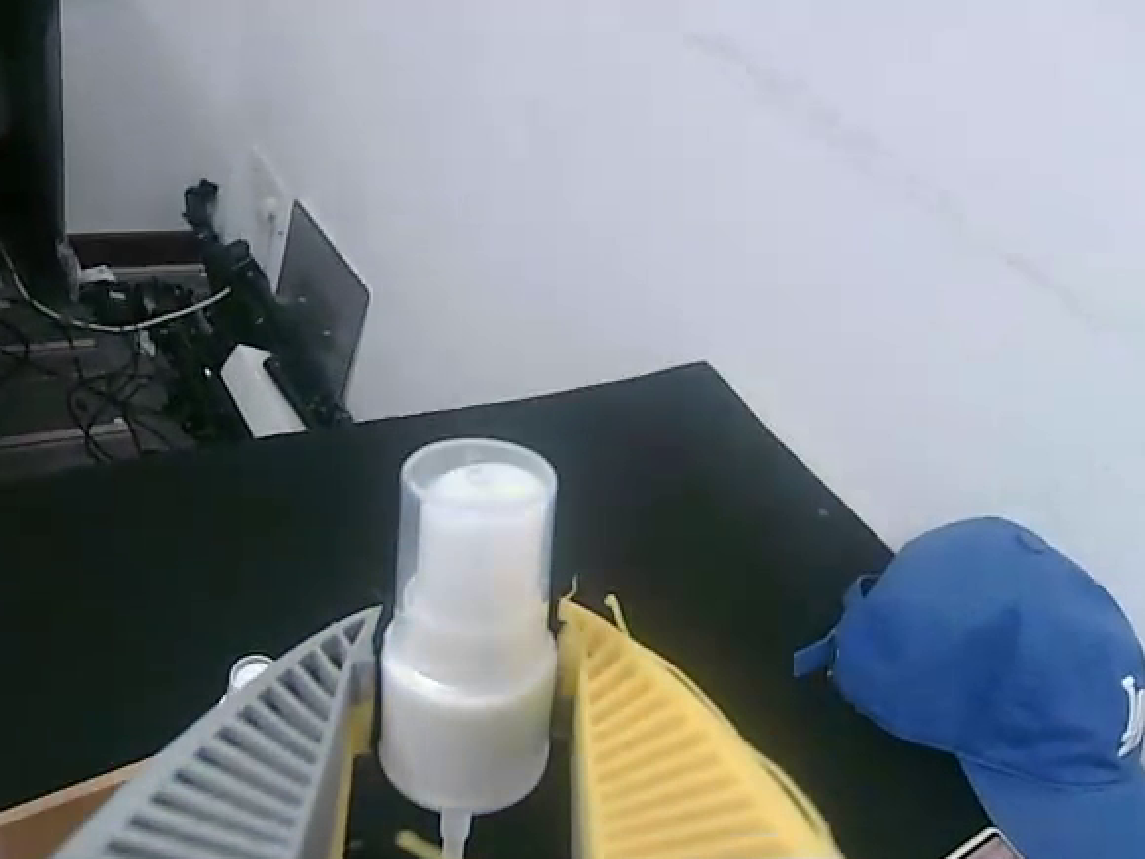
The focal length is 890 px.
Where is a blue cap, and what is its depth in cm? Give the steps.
Location: (999, 674)
Endpoints: (973, 788), (1122, 612)
Size in the image = sqrt((1122 - 973)^2 + (788 - 612)^2) = 231 px
Physical size: about 13.7 cm
Distance = focal length * physical size / size in the image = 890 * 13.7 / 231 = 52.8 cm
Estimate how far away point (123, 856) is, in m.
0.081
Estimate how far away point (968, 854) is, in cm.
51.2
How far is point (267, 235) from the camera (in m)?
1.827
